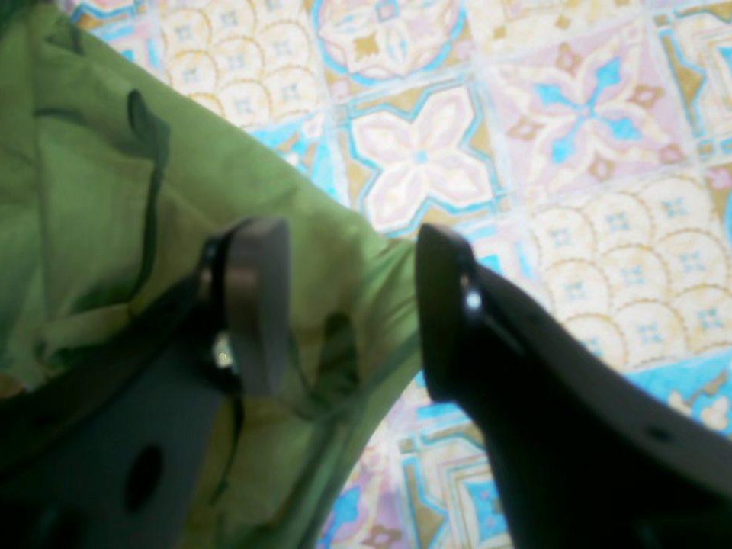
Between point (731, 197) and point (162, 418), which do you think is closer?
point (162, 418)

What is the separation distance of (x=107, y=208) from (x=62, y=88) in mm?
67

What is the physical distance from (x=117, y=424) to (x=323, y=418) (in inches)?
5.85

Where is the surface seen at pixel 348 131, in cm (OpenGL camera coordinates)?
(-1.0, 7.9, -23.2)

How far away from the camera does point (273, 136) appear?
23.4 cm

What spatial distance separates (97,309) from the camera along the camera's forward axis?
0.637 feet

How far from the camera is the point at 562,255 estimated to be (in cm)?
21.8

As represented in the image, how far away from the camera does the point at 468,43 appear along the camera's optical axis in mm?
234

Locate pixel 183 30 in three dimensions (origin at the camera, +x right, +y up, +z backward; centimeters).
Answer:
(-11.0, 14.6, -24.4)

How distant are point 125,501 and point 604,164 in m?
0.245

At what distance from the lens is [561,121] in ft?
0.743

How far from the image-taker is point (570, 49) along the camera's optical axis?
9.09 inches

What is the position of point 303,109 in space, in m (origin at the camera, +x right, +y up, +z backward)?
(-0.035, 0.093, -0.235)

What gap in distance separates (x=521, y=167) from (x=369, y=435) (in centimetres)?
15.9

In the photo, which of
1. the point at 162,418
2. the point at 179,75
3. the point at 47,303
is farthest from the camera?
the point at 179,75

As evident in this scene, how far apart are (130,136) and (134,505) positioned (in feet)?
0.621

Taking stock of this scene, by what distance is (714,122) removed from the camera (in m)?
0.223

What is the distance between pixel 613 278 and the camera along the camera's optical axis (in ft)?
0.708

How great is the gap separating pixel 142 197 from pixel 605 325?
0.237 meters

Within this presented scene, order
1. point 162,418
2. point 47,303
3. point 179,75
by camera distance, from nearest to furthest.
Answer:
1. point 162,418
2. point 47,303
3. point 179,75

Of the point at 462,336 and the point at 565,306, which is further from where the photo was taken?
the point at 565,306

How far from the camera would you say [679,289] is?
0.701 feet

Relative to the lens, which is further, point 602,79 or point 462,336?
point 602,79
